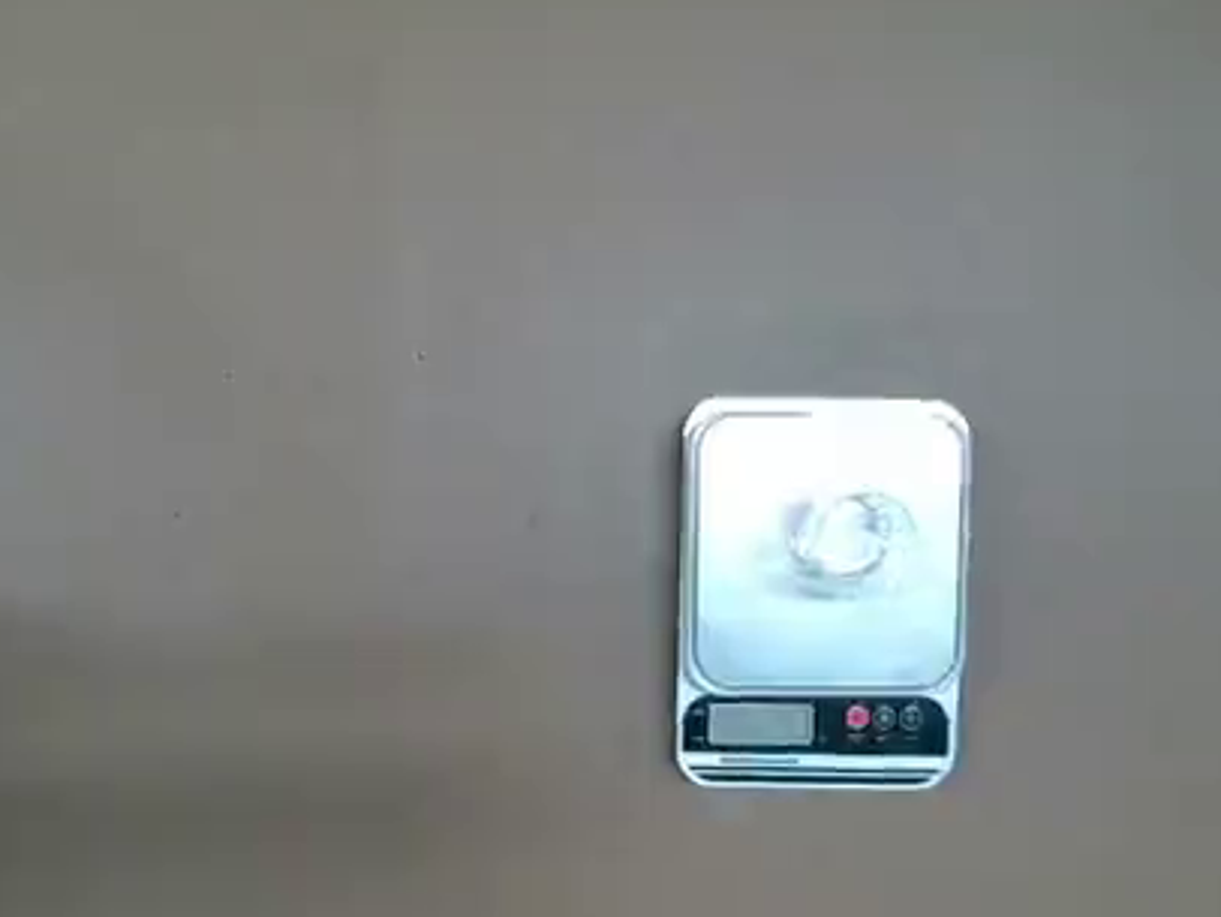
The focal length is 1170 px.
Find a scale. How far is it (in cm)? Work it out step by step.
Position in the image: (825, 506)
Edge pixels: (819, 787), (825, 402)
Size in pixels = sqrt((825 - 819)^2 + (787 - 402)^2) = 385 px
Actual size: about 20.0 cm
Distance = focal length * actual size / size in pixels = 1170 * 20.0 / 385 = 60.8 cm
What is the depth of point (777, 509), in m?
0.586
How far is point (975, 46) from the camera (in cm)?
59.4
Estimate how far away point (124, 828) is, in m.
0.638
